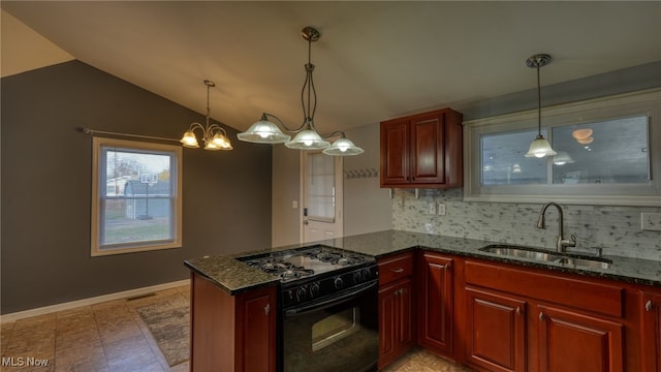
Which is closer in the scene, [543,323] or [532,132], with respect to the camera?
[543,323]

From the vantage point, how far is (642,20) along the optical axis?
1.60 metres

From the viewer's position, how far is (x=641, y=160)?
2.00 m

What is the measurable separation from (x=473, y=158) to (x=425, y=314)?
4.94 feet

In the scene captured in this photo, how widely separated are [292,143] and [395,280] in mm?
1307

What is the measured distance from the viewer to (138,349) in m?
2.52

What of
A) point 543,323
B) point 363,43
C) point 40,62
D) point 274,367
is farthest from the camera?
point 40,62

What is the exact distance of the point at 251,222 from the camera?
499cm

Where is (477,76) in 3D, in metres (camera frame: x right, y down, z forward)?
(1.18, -0.88, 2.32)

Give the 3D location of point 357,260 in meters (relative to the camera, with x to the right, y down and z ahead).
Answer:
(0.19, 0.52, 2.00)

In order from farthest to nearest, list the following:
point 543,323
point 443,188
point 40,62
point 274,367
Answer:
point 40,62
point 443,188
point 543,323
point 274,367

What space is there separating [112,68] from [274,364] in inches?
154

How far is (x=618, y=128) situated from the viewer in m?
2.10

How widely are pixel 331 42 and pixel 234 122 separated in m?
2.81

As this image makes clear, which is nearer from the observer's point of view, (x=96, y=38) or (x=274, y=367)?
(x=274, y=367)

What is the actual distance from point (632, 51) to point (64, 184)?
534 cm

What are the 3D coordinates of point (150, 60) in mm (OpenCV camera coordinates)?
(-1925, -1340, 3082)

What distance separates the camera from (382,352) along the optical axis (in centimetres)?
213

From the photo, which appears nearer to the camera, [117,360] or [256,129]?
[256,129]

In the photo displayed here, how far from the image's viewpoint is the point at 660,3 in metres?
1.48

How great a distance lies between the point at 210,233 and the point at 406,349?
11.0 feet

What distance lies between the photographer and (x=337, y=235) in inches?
158

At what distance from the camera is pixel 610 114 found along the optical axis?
210 cm
